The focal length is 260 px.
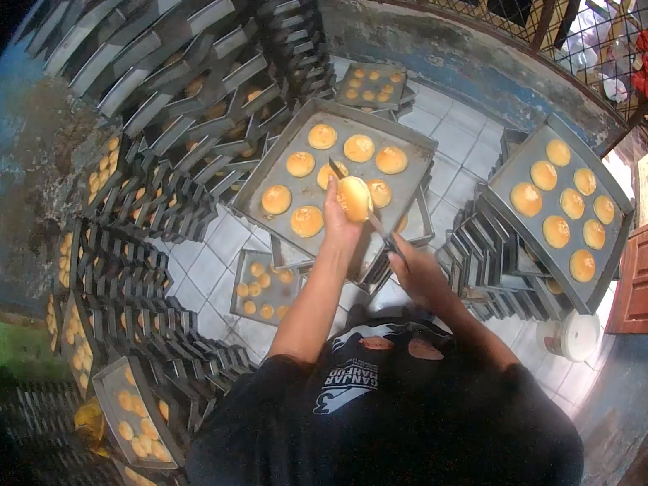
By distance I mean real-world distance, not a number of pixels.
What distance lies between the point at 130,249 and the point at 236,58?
148.3 centimetres

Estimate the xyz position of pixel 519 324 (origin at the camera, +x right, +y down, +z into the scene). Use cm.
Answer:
(113.5, 49.5, 111.1)

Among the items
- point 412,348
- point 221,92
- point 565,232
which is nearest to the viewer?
point 412,348

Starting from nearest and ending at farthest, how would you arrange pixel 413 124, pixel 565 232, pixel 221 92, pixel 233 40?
pixel 565 232 < pixel 233 40 < pixel 221 92 < pixel 413 124

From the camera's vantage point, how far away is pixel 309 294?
0.433 m

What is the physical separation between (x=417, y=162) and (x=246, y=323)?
52.61 inches

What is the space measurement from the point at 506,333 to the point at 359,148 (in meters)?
1.443

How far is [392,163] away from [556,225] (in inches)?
19.09

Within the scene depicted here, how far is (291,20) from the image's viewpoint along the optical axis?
1.065 m

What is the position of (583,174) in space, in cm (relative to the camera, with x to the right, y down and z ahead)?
(77.4, -20.7, 43.6)

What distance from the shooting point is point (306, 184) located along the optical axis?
29.12 inches

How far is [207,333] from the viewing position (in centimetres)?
164.2

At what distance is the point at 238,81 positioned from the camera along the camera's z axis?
2.087ft

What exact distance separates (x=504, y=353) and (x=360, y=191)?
39.2 centimetres

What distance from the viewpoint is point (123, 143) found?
947mm

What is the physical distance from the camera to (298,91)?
145.8 cm

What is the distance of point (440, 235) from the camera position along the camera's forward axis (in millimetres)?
1441

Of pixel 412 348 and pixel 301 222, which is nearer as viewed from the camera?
pixel 412 348

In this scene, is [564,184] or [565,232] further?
[564,184]

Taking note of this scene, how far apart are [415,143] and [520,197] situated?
13.61 inches

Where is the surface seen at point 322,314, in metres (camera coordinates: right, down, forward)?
(-0.003, 0.124, 0.431)

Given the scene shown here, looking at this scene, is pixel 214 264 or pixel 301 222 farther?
pixel 214 264

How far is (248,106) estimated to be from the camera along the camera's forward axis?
71.7 cm
